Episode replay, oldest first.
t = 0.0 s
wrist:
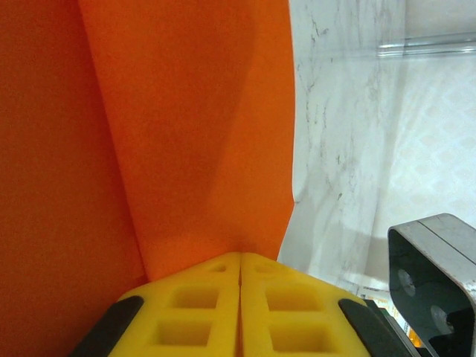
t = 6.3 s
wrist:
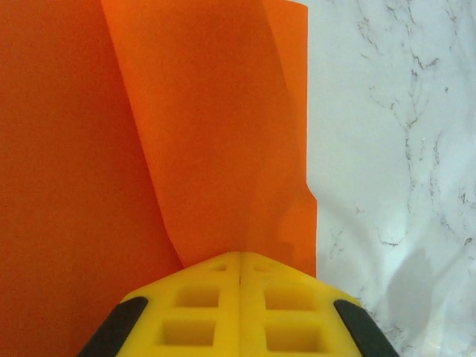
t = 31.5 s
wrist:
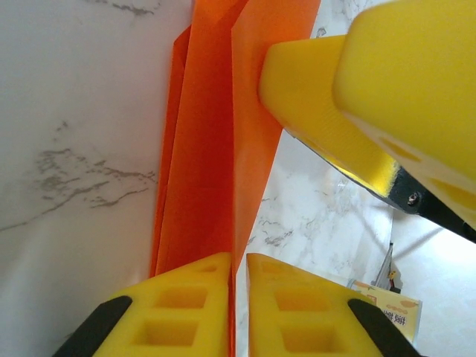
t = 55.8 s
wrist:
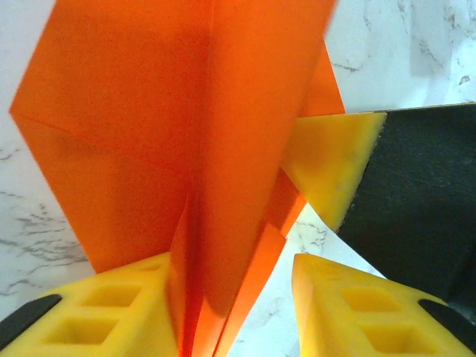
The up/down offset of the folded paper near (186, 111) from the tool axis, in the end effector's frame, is 0.045 m up.
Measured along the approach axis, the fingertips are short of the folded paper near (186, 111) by 0.021 m.
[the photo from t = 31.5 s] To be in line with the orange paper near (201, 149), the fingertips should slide 0.012 m to the left.
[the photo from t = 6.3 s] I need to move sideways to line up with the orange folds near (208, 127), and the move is 0.008 m to the left.
